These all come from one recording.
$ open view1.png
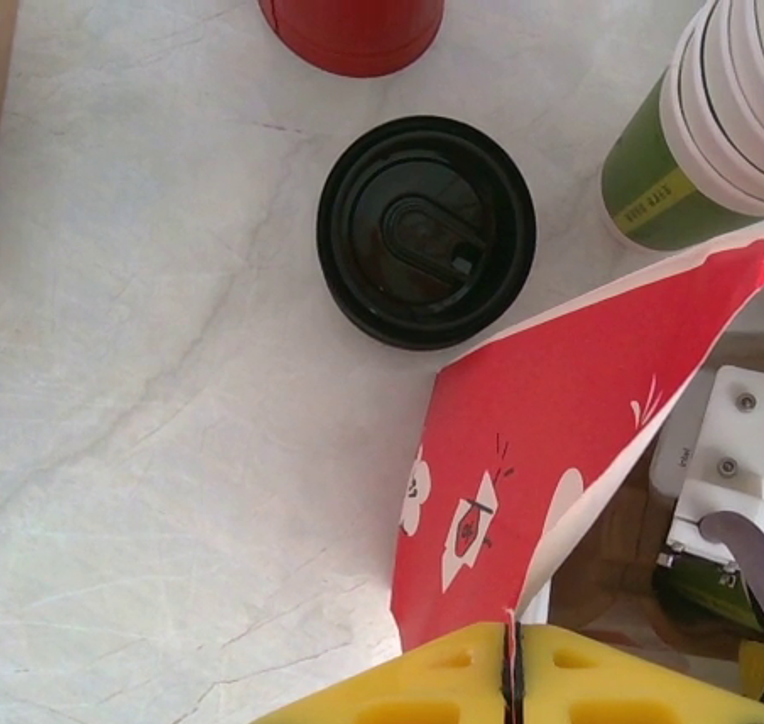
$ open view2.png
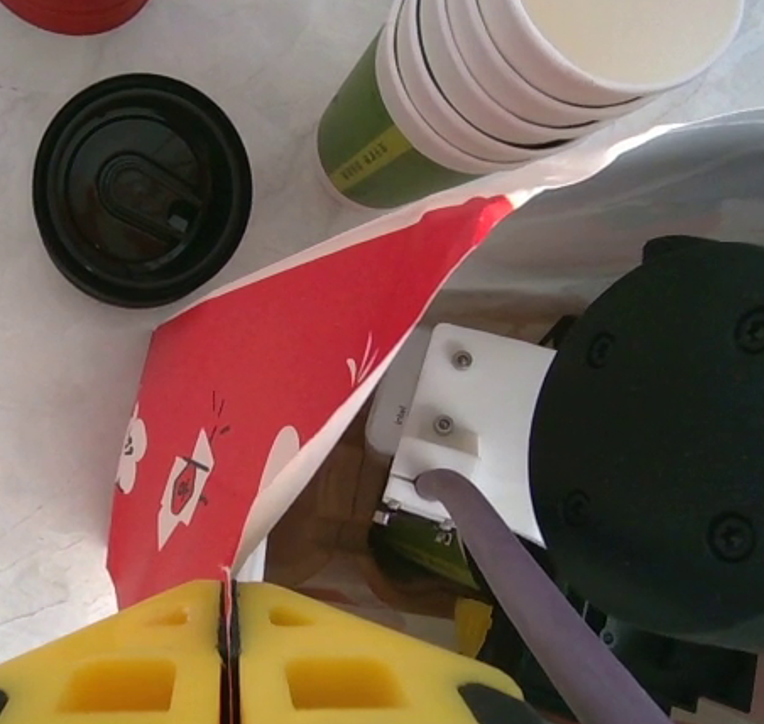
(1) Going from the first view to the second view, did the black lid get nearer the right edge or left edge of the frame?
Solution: Left edge.
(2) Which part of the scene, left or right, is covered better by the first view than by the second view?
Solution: Left.
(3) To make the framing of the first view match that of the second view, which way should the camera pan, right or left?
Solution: Right.
